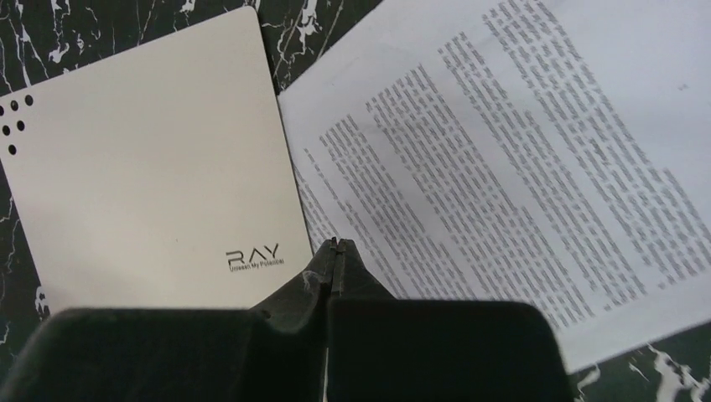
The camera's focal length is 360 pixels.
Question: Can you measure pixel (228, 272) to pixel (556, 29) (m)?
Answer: Roughly 0.239 meters

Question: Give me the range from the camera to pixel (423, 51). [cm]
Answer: Roughly 19.5 centimeters

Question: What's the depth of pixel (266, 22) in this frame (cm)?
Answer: Roughly 21.8 centimeters

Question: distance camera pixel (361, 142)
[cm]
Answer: Roughly 21.2 centimeters

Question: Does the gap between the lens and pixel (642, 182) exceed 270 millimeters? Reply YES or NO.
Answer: NO

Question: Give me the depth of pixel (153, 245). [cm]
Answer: Roughly 26.9 centimeters

